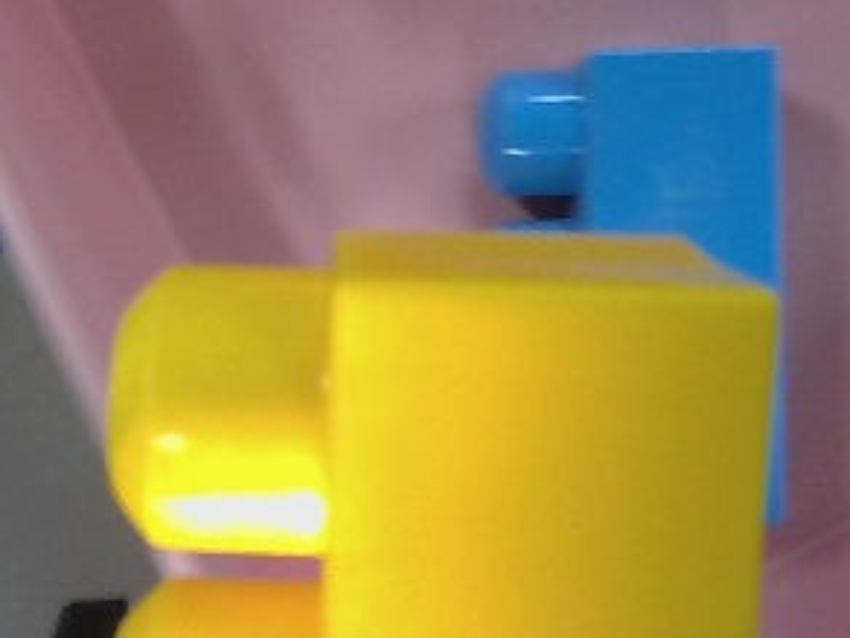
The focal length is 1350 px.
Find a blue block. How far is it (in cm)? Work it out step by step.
Position in the image: (662, 144)
Edges: (487, 171), (778, 171)
Span in the image = 778 - 487 = 291 px
True span ~ 5.5 cm
Depth = focal length * true span / span in the image = 1350 * 5.5 / 291 = 25.5 cm
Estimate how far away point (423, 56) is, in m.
0.29
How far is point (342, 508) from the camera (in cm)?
12.1
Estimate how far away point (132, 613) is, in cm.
14.0
